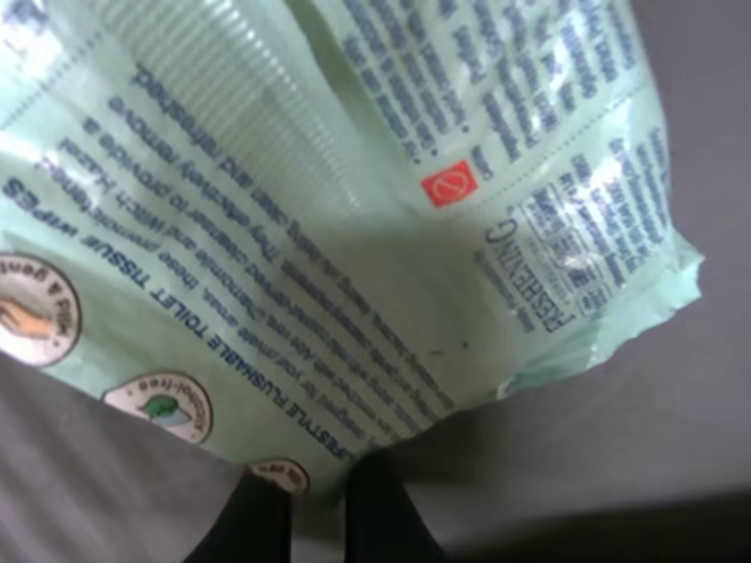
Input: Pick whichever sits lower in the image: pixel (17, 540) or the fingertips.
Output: pixel (17, 540)
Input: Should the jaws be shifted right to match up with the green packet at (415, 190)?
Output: yep
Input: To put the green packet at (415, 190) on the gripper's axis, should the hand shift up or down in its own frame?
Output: up
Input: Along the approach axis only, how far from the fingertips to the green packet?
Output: approx. 5 mm
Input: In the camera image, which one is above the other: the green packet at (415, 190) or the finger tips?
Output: the green packet at (415, 190)
